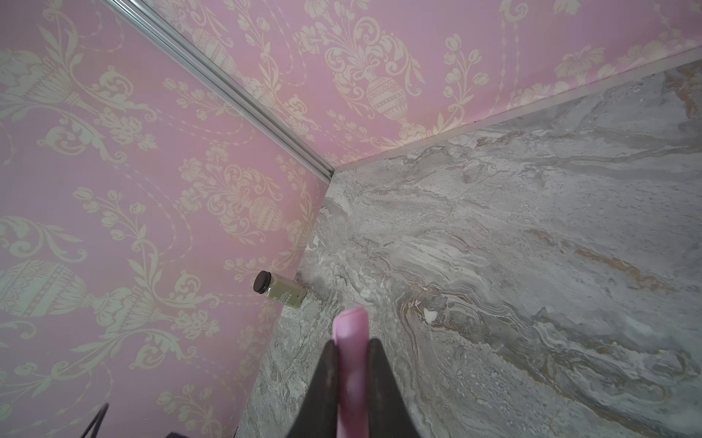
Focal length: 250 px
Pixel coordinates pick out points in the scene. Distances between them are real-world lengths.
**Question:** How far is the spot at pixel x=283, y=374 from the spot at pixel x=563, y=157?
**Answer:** roughly 58 centimeters

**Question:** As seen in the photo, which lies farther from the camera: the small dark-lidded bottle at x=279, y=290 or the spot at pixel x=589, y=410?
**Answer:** the small dark-lidded bottle at x=279, y=290

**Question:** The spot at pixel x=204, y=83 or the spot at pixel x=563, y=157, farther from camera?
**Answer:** the spot at pixel x=204, y=83

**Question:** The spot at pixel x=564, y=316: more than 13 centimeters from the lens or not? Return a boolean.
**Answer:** true

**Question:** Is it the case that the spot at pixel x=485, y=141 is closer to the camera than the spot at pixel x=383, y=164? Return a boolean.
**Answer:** true

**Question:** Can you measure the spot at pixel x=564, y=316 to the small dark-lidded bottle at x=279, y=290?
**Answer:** roughly 46 centimeters

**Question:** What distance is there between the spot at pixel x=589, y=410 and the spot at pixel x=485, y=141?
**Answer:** roughly 34 centimeters

